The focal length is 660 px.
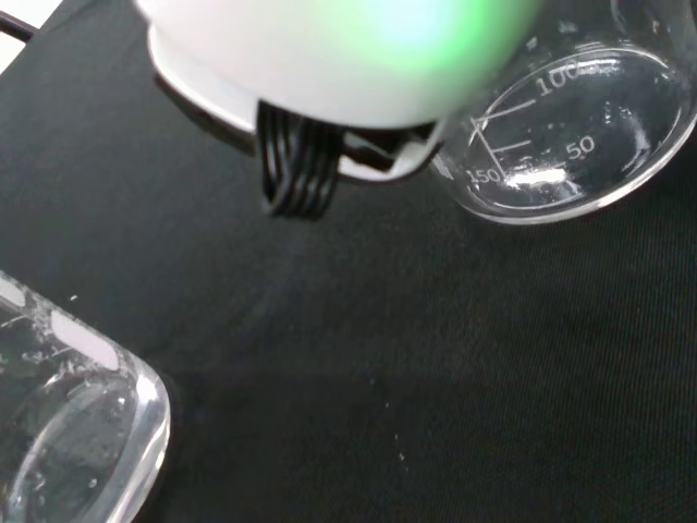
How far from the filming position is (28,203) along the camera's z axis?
0.353 metres

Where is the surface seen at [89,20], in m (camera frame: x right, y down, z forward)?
(-0.207, -0.192, 0.532)

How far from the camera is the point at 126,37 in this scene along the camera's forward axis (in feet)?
1.454

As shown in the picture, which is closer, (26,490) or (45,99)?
(26,490)

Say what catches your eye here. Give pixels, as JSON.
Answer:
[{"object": "marked beaker", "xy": [566, 130]}]

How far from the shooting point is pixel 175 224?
9.89 inches

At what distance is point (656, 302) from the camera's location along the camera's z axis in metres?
0.127

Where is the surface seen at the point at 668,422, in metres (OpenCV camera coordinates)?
(0.053, 0.027, 0.113)

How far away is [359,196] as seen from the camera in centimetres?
19.9

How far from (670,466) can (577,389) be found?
21mm

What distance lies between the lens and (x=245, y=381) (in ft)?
0.579

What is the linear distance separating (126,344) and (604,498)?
15.8 cm

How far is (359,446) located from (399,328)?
2.9 centimetres

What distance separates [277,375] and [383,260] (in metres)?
0.041

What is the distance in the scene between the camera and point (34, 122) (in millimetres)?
442

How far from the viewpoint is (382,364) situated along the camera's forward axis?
15.4 centimetres

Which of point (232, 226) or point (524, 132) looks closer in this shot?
point (524, 132)

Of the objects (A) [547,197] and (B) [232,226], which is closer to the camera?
(A) [547,197]
